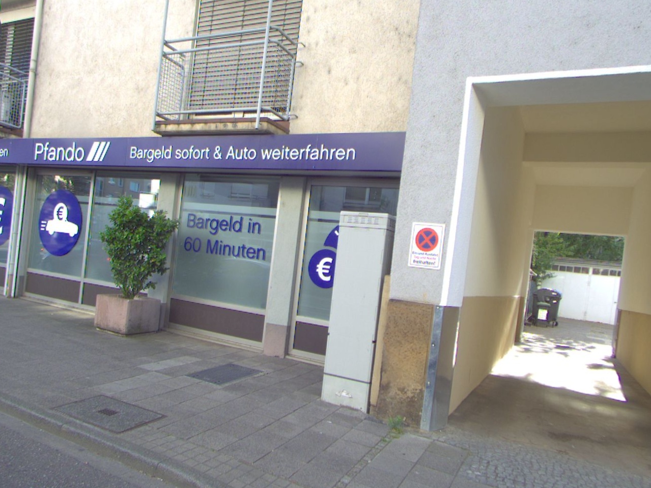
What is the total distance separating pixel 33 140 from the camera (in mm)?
8628

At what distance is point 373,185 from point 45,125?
663cm

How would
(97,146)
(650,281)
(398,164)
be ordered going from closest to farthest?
(398,164)
(97,146)
(650,281)

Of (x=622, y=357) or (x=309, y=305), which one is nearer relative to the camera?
(x=309, y=305)

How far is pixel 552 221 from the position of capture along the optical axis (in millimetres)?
13792

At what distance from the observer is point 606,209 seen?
13.3m

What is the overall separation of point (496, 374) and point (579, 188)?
7.54 meters

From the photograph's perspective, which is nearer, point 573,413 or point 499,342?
point 573,413

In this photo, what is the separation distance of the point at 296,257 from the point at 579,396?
4.43 meters

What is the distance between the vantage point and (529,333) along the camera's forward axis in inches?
682

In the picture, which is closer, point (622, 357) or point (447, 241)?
point (447, 241)

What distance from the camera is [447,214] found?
4646 millimetres

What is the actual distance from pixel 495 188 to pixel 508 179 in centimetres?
136

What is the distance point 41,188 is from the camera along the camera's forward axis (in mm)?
9580

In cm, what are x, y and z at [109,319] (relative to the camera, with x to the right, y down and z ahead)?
(-312, 104, 702)

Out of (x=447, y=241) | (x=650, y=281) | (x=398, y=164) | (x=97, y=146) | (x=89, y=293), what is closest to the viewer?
(x=447, y=241)

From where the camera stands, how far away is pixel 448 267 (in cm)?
462

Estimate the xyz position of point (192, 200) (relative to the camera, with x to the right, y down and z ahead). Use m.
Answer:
(-2.18, -0.69, 8.14)

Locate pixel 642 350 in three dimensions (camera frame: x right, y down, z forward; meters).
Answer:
(5.80, 1.90, 9.51)

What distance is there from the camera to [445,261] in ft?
15.1

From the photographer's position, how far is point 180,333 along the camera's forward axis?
24.8ft

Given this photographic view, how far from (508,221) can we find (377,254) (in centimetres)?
429

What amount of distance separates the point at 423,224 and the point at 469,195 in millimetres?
486
